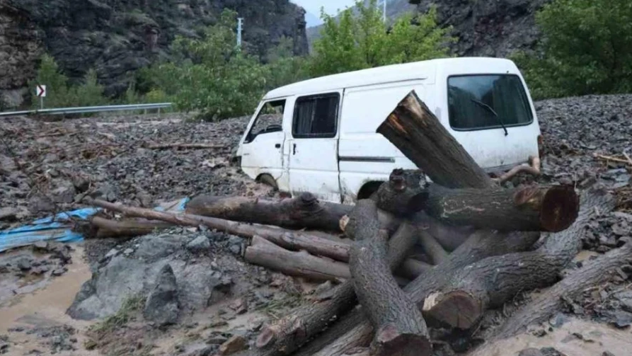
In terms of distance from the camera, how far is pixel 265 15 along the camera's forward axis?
65889mm

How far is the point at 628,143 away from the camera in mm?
9068

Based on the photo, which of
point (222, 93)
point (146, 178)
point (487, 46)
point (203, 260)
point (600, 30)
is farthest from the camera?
point (487, 46)

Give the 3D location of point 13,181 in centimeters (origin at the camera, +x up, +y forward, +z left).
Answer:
(-6, 1024, 531)

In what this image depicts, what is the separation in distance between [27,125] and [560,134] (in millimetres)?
15987

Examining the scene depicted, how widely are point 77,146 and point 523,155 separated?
10662mm

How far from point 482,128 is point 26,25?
4266 centimetres

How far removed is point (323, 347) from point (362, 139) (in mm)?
3401

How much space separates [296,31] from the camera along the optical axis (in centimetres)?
7029

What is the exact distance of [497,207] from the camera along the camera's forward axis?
4.42m

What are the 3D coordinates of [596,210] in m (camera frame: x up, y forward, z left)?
(-0.34, 5.95, -2.95)

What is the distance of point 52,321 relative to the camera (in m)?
5.57

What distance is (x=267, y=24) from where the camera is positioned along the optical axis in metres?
66.1

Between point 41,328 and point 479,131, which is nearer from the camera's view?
point 41,328

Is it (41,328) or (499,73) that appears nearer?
(41,328)

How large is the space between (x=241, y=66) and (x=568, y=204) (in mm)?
17710

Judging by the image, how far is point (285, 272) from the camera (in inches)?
229

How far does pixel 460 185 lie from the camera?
508cm

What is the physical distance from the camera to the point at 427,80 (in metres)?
6.29

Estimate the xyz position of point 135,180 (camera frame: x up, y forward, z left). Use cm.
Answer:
(-4, 1020, 317)

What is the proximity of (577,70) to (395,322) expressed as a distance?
15713mm

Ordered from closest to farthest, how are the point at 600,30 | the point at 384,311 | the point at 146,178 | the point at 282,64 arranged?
the point at 384,311 → the point at 146,178 → the point at 600,30 → the point at 282,64

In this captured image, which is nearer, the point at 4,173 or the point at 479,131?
the point at 479,131
